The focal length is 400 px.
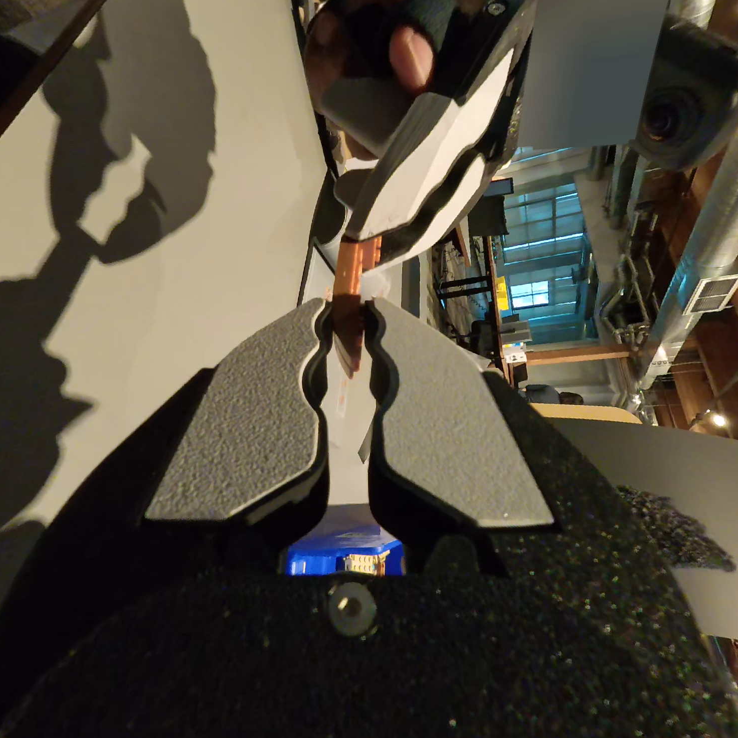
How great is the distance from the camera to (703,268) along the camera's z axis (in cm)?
386.1

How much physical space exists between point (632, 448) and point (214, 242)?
0.72 meters

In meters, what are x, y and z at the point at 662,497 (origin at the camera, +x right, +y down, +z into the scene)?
(0.446, 0.190, 0.664)

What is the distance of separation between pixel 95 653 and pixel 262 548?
21 millimetres

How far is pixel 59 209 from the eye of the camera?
18.1 centimetres

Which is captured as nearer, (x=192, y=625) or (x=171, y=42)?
(x=192, y=625)

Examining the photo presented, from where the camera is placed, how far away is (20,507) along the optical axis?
0.17m

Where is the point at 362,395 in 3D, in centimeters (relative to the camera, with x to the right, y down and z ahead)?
(-1.1, 3.0, 52.1)

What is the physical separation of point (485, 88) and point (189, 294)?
0.676 ft

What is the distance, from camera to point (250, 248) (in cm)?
32.3

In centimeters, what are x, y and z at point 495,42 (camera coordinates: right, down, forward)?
(4.2, -10.9, 12.7)

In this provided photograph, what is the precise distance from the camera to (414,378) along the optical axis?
9.3cm

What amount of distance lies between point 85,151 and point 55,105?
22 mm

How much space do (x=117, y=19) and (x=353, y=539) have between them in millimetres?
388

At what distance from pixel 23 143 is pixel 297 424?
20.2 cm

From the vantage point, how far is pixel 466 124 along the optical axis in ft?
0.46

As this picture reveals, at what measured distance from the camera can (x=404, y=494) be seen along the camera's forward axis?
7.1cm

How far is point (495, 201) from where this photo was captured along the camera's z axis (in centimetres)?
342.1

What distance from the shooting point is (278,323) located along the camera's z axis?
108mm
